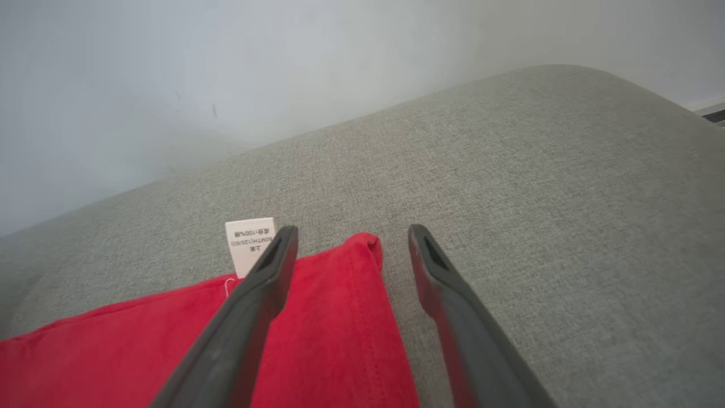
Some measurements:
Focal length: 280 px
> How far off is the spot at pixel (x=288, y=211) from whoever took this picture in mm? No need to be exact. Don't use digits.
One hundred seventy-nine millimetres
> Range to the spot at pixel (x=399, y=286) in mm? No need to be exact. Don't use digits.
One hundred thirty-five millimetres
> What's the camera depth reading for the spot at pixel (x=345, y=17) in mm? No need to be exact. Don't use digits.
Three hundred thirty-eight millimetres
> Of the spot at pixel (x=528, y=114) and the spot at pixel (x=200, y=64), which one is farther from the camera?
The spot at pixel (x=200, y=64)
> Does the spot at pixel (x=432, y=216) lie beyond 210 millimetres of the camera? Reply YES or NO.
NO
